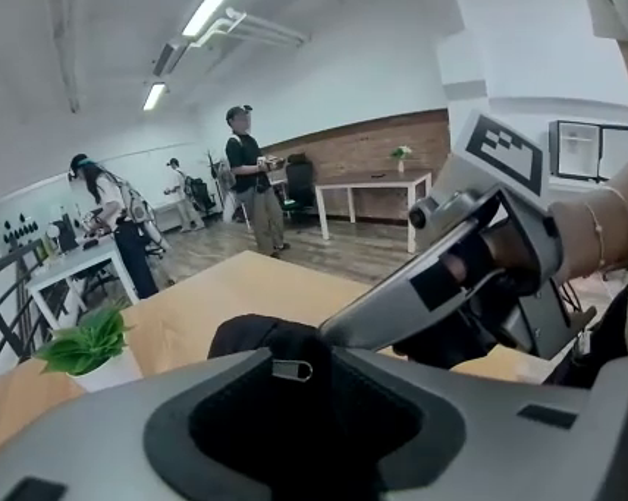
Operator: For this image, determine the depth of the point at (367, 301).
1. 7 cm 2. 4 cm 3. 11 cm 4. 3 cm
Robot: 3. 11 cm
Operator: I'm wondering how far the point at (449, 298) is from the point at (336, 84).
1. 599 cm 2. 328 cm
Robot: 2. 328 cm
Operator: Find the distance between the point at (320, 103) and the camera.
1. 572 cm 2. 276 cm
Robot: 2. 276 cm
